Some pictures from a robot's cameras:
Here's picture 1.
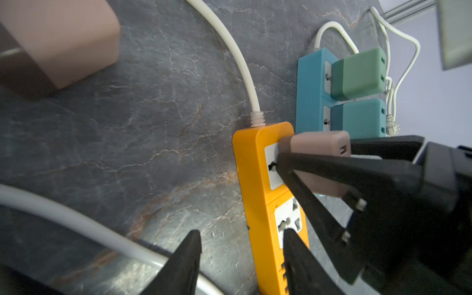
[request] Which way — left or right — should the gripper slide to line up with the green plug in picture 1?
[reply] Right
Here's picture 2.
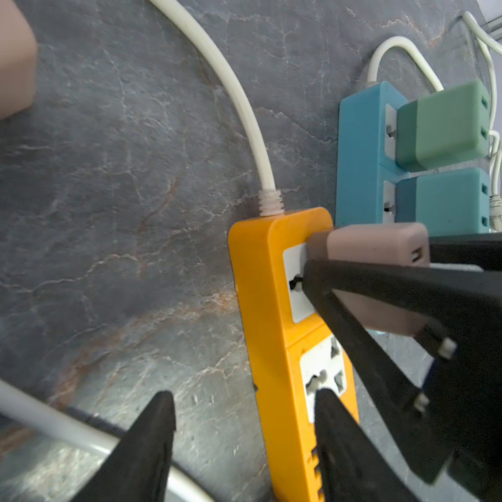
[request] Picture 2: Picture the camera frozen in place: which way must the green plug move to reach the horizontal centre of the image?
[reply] Left
